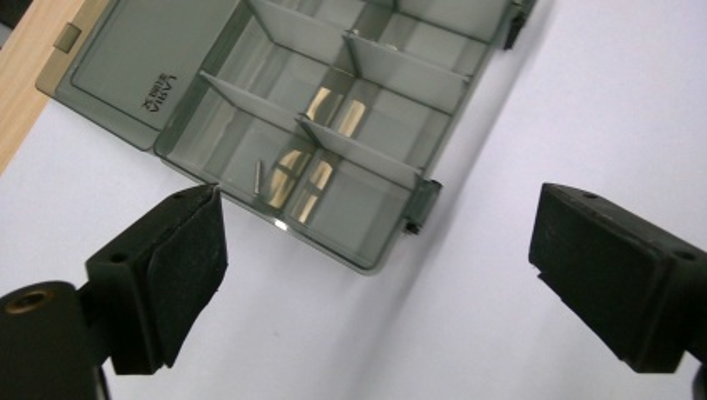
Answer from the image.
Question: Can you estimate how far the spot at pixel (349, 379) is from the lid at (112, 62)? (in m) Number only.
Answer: 0.249

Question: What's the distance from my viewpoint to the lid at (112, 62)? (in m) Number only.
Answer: 0.239

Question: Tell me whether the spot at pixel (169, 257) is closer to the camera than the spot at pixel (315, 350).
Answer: yes

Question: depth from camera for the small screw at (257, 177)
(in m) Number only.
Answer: 0.215

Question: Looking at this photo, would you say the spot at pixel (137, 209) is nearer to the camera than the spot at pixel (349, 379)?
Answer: no

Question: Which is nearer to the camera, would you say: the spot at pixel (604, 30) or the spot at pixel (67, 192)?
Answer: spot at pixel (604, 30)

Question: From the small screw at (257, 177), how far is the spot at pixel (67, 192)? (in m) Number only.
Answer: 0.134

